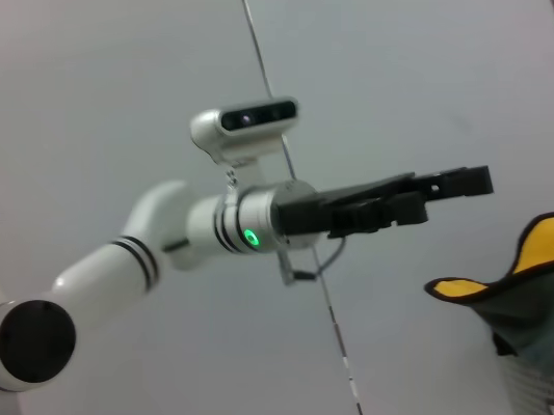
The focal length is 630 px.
* **the spot at (349, 76)-the spot at (508, 364) closer to camera:** The spot at (508, 364)
* **viewer distance to the towel @ (546, 288):** 0.525 m
* **distance the towel @ (546, 288) to the spot at (295, 94):** 0.388 m
* **the spot at (223, 276) depth from viewpoint:** 0.771 m
* **the spot at (378, 73) / the spot at (138, 196) distance:** 0.336 m
* **d(the spot at (508, 364), the spot at (349, 76)):** 0.382 m
